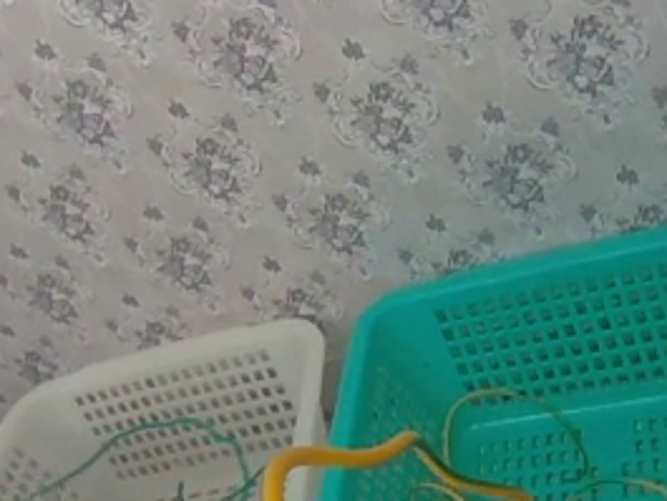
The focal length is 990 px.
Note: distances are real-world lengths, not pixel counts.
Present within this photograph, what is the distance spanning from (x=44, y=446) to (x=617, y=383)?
1.340 ft

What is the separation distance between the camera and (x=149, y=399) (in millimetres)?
717

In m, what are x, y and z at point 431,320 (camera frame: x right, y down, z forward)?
(0.062, 0.044, 0.638)

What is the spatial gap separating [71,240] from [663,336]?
1.271 feet

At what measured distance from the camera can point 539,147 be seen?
56.6 centimetres

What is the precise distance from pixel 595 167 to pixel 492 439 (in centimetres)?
19.5

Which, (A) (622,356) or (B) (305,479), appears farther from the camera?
(A) (622,356)

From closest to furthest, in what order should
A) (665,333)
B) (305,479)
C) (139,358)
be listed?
(305,479) < (665,333) < (139,358)

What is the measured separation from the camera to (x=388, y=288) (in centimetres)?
65.4

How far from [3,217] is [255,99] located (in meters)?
0.215

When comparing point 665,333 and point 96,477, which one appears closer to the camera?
point 665,333

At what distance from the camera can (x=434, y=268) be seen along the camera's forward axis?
0.638m

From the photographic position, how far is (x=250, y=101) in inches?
22.65

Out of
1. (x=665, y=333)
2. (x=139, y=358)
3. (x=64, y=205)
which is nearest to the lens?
(x=665, y=333)

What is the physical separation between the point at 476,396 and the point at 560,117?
202mm

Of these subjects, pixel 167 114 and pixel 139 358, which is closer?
pixel 167 114

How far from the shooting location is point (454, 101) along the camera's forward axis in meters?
0.556

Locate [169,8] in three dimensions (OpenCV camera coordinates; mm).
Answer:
(-92, -136, 542)

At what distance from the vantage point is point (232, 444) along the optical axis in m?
0.722

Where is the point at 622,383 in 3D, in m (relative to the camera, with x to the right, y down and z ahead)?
(0.178, 0.082, 0.628)

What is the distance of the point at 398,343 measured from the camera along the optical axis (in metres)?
0.638

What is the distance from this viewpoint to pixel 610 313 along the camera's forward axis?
0.606 meters

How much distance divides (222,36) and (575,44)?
0.192 metres
